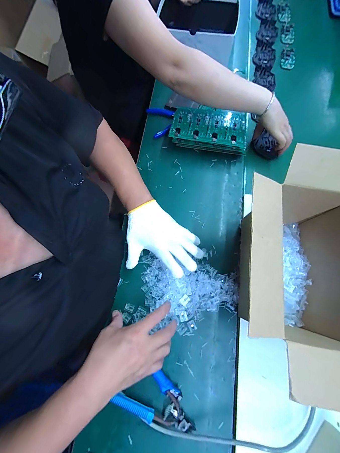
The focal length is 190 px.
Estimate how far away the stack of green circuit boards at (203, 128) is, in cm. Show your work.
Endpoints: (170, 126), (246, 136)
True span ~ 20.9 cm
Span in pixels = sqrt((246 - 170)**2 + (136 - 126)**2) = 77 px
Depth = focal length * true span / span in pixels = 190 * 20.9 / 77 = 51.6 cm
